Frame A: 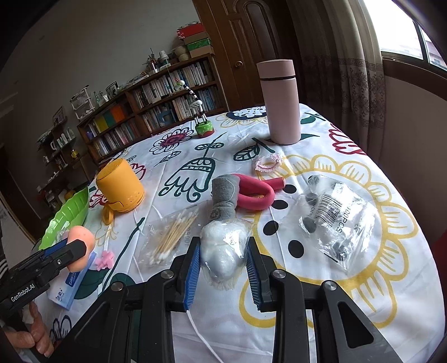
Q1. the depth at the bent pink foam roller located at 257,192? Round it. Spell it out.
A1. twenty-one centimetres

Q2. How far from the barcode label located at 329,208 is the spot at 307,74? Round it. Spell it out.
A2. one hundred fifty-three centimetres

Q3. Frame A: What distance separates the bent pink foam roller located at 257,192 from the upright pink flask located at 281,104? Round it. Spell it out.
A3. seventeen centimetres

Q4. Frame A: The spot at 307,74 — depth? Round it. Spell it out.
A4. one hundred eight centimetres

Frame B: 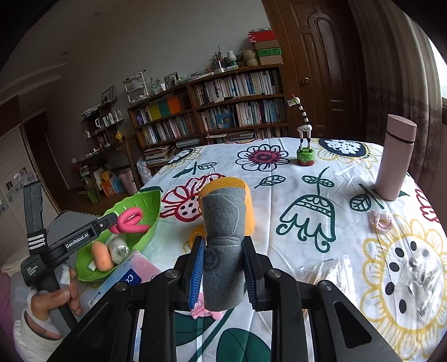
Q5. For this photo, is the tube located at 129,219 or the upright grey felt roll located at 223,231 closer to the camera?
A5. the upright grey felt roll

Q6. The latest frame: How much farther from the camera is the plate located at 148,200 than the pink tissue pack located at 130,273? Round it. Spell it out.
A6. nineteen centimetres

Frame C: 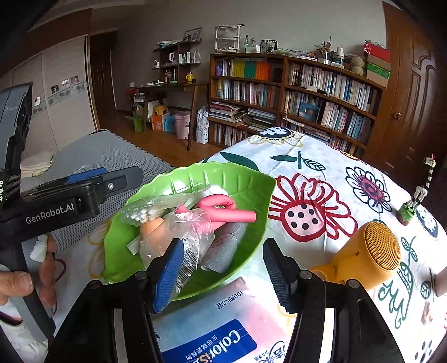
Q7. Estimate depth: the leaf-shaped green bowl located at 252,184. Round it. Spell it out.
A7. twenty-six centimetres

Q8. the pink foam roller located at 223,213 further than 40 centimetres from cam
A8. no

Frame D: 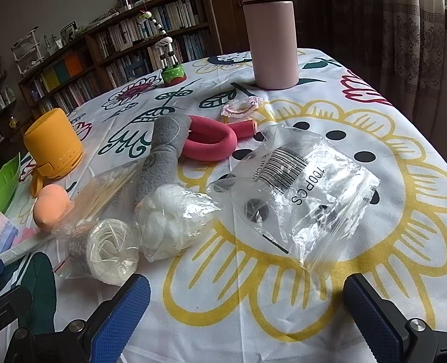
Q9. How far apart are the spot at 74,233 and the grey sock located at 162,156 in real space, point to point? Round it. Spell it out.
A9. nine centimetres

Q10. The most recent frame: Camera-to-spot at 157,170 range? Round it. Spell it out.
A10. eighteen centimetres

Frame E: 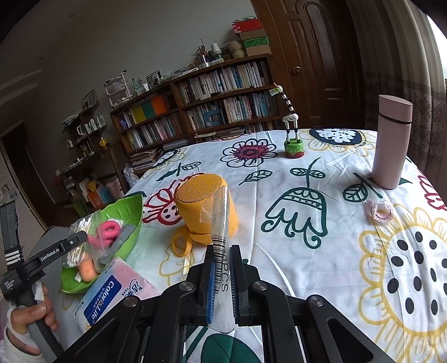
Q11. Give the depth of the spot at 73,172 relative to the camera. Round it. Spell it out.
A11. one hundred eighty-nine centimetres

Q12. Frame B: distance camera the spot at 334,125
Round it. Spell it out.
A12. one hundred thirty centimetres

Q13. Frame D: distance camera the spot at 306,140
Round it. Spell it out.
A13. sixteen centimetres

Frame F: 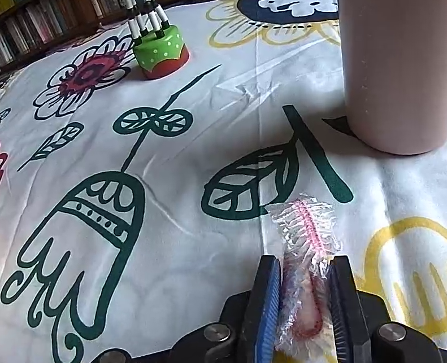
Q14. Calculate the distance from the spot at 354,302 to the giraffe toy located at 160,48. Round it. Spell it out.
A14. twenty-six centimetres

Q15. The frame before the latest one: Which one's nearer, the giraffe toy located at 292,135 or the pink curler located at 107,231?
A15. the pink curler

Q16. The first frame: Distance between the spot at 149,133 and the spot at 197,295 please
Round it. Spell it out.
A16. one hundred sixty-six centimetres

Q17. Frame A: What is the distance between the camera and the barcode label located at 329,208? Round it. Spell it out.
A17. fifteen centimetres

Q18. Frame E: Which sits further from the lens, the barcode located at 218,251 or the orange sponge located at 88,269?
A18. the orange sponge

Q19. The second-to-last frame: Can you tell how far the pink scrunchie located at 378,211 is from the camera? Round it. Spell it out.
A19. twenty centimetres

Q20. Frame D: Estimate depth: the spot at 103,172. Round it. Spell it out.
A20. twenty-three centimetres

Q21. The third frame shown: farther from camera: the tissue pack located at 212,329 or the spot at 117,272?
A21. the spot at 117,272

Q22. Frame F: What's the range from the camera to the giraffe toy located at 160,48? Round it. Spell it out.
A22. twenty-eight centimetres

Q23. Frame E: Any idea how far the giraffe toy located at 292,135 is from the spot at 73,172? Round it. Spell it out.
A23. two hundred sixty-seven centimetres

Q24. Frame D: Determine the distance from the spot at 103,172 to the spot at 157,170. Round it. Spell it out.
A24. ten centimetres

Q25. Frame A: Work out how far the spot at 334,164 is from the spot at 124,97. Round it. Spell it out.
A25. one hundred seventy-seven centimetres

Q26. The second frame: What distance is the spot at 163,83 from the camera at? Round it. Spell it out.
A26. one hundred thirty-nine centimetres

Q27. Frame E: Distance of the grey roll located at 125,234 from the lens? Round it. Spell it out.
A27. twenty-six centimetres

